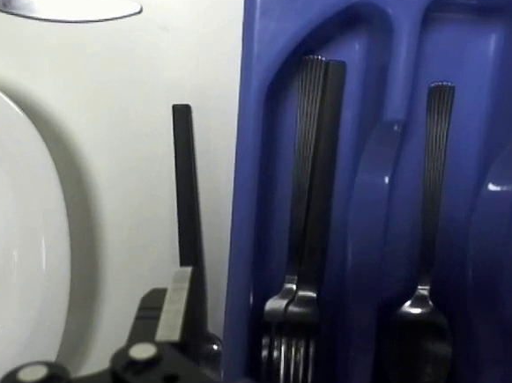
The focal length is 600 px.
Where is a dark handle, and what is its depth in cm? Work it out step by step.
Position in the image: (320, 204)
Edges: (309, 290), (338, 61)
Span in the image = sqrt((338 - 309)^2 + (290 - 61)^2) = 231 px
Actual span: about 12.6 cm
Depth = focal length * actual span / span in the image = 600 * 12.6 / 231 = 32.7 cm
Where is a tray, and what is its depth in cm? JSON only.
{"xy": [426, 19], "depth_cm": 29.1}
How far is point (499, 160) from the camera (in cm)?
30.7
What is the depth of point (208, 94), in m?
0.321
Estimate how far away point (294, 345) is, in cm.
33.9
